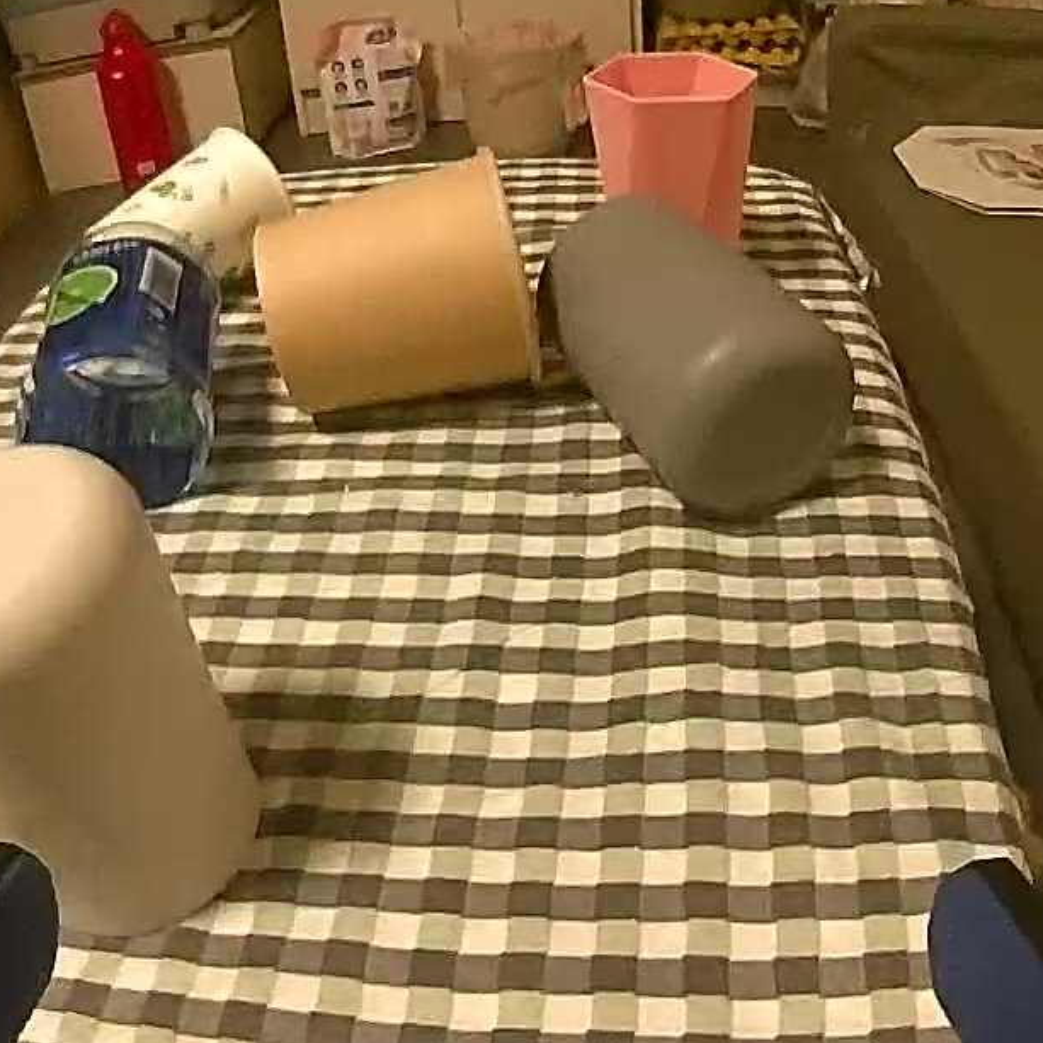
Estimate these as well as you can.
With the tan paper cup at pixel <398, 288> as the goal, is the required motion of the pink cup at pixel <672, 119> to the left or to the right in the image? left
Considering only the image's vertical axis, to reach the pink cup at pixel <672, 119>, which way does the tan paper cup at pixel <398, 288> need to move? up
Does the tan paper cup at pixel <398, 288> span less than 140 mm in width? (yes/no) Yes
